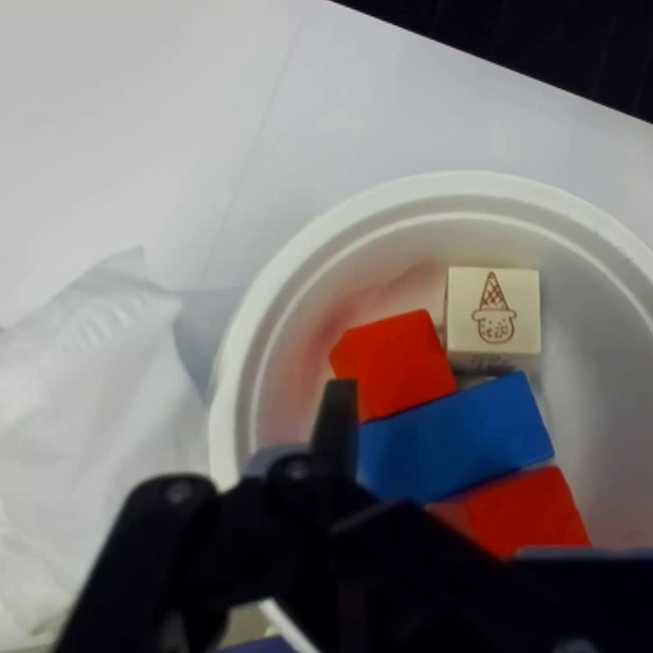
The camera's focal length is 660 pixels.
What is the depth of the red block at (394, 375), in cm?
22.0
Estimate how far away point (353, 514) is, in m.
0.10
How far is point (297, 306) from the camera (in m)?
0.20
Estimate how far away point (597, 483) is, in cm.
23.6
